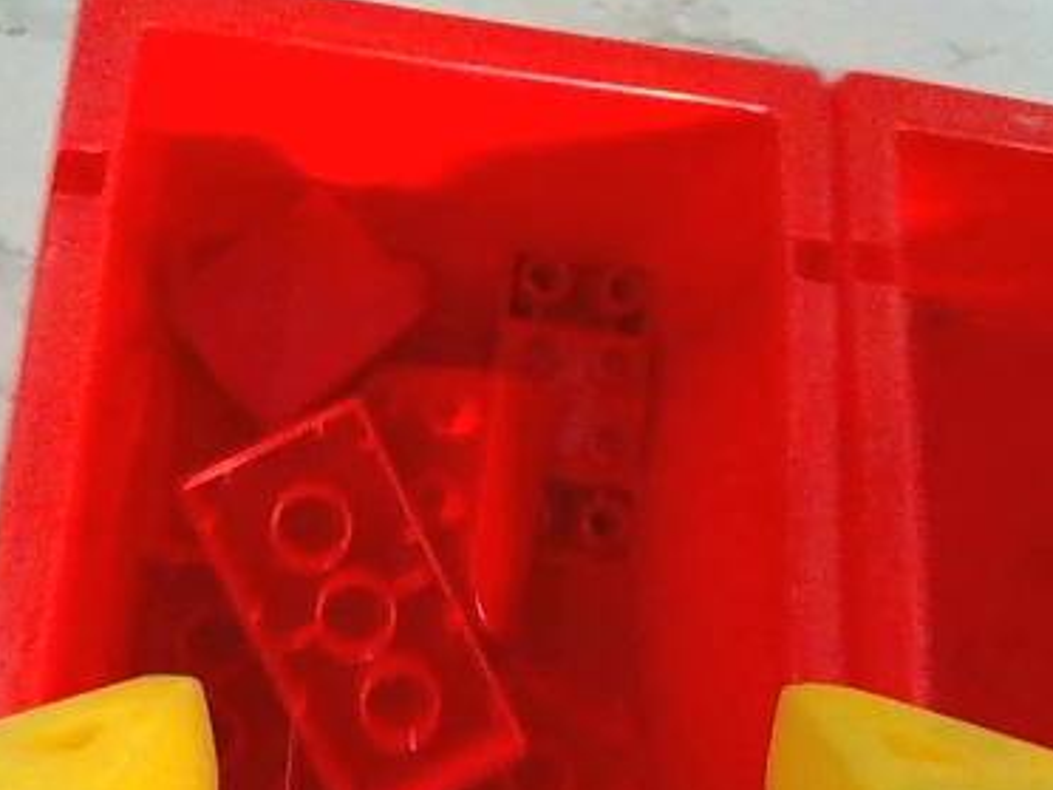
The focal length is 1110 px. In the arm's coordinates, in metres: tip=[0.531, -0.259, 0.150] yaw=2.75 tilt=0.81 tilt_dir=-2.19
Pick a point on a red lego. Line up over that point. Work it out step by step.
Red lego: pixel (352, 613)
Spot straight below the gripper: (371, 721)
Offset right in the image: about -0.004 m
Offset up in the image: about 0.018 m
Image right, in the arm's axes = (cos(yaw), sin(yaw)) = (cos(2.75), sin(2.75)) = (-0.924, 0.382)
Image up, in the arm's axes = (-sin(yaw), cos(yaw)) = (-0.382, -0.924)
Move = offset right * image right + offset up * image up = -0.004 * (-0.924, 0.382) + 0.018 * (-0.382, -0.924) = (-0.003, -0.018) m
Goal = tip + move = (0.531, -0.259) + (-0.003, -0.018) = (0.528, -0.277) m
Distance to move = sqrt((-0.003)^2 + (-0.018)^2) = 0.018 m
Lined up before moving (within 0.02 m)? 0.018 < 0.02, so yes
